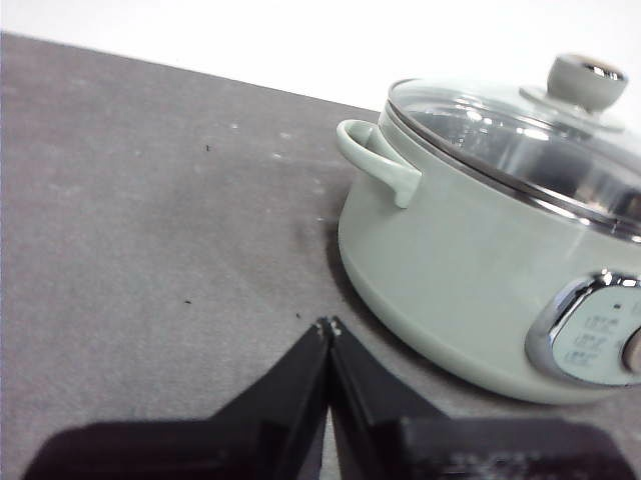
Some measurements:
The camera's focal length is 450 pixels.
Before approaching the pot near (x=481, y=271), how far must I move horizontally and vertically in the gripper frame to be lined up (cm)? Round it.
right by 8, down by 3
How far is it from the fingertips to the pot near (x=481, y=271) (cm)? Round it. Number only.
14
